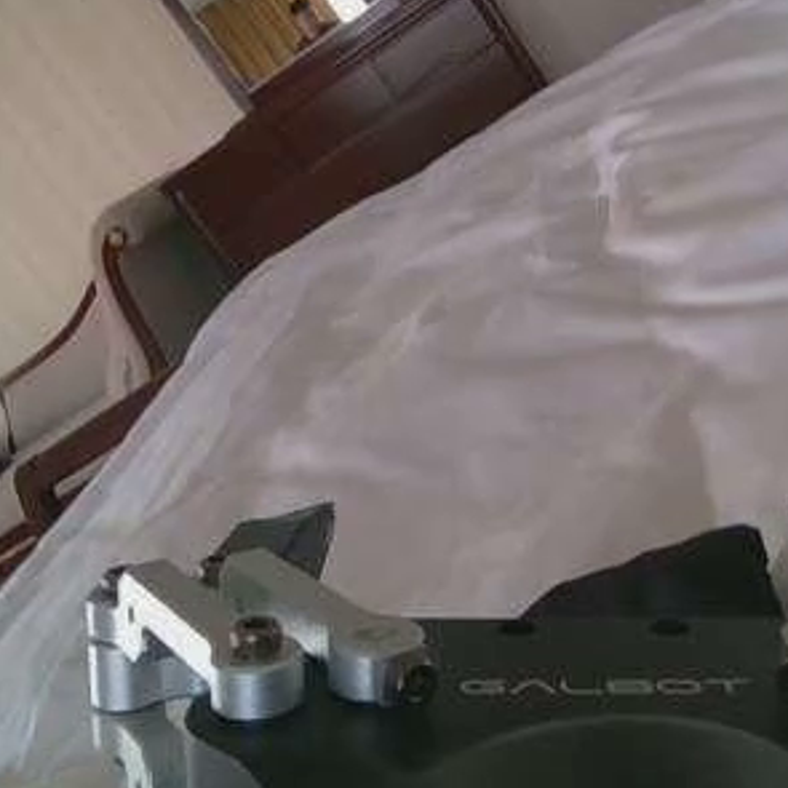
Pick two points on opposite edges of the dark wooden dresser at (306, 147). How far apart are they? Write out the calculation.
True span ≈ 114.6 cm
Endpoints: (191, 221), (504, 21)
Span in pixels = sqrt((504 - 191)^2 + (221 - 21)^2) = 371 px
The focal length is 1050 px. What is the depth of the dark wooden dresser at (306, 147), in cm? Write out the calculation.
Depth = focal length * true span / span in pixels = 1050 * 114.6 / 371 = 324.3 cm
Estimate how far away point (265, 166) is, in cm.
320.0
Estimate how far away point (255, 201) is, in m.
3.231
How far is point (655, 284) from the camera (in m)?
0.612
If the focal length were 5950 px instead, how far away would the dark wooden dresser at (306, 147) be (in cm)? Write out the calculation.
Depth = focal length * true span / span in pixels = 5950 * 114.6 / 371 = 1837.9 cm
